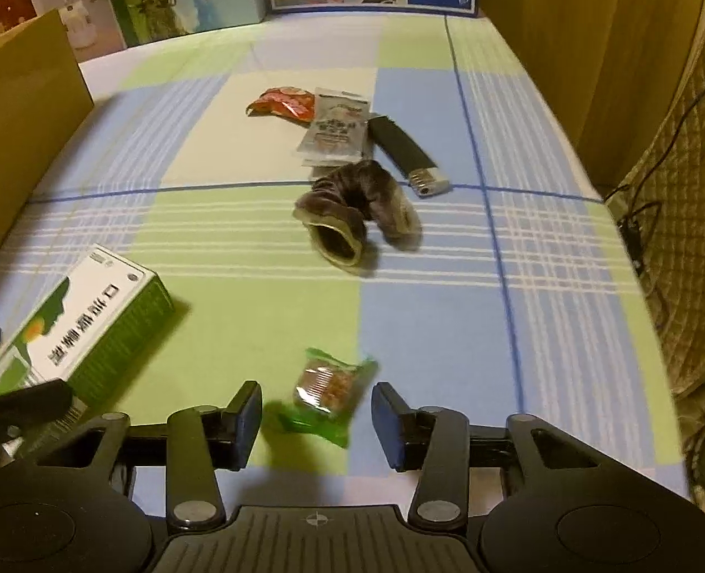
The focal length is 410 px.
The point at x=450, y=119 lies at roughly 30.1 centimetres from the camera.
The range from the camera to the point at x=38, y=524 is 4.1 centimetres.
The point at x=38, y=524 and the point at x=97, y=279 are 17.1 centimetres apart.
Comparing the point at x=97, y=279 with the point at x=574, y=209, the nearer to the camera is the point at x=97, y=279.
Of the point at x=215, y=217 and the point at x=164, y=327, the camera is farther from the point at x=215, y=217.
